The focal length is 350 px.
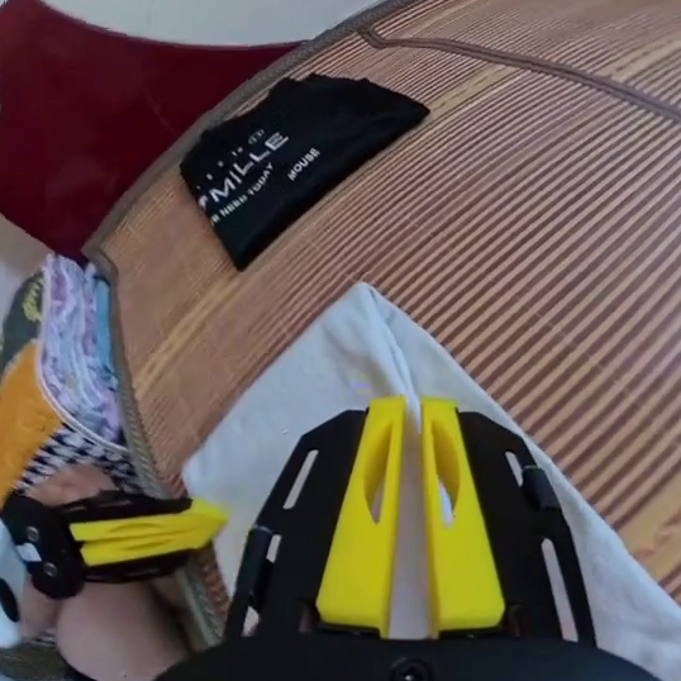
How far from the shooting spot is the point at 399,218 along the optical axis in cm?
43.8

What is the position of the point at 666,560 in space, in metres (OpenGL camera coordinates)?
(0.236, -0.156, -0.151)

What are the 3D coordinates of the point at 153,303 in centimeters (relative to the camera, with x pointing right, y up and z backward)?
(-37.0, 8.2, -67.0)

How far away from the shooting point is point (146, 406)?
0.558 meters

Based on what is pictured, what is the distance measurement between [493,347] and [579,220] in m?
0.174

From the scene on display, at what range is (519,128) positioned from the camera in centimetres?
41.2

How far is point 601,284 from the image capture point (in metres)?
0.268

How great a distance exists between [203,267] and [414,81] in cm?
52.6

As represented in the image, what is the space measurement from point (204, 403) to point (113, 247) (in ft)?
2.250

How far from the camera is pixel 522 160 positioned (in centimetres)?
38.5

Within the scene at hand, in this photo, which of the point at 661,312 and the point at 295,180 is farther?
the point at 295,180

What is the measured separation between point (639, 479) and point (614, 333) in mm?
127

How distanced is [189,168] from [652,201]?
2.911 ft

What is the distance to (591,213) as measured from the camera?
0.304 metres

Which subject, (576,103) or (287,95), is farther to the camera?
(287,95)

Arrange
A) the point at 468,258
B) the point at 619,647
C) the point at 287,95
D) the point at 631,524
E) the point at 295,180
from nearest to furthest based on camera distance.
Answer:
the point at 619,647 < the point at 631,524 < the point at 468,258 < the point at 295,180 < the point at 287,95

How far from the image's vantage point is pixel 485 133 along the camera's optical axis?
17.22 inches

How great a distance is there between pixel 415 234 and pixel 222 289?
32.3 cm

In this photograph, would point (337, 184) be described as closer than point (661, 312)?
No

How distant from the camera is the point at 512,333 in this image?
29.4cm

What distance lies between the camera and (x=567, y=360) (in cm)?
25.8

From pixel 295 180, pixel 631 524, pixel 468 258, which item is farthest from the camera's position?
pixel 295 180

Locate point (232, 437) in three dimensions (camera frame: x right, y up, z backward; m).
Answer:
(-0.116, -0.097, -0.358)
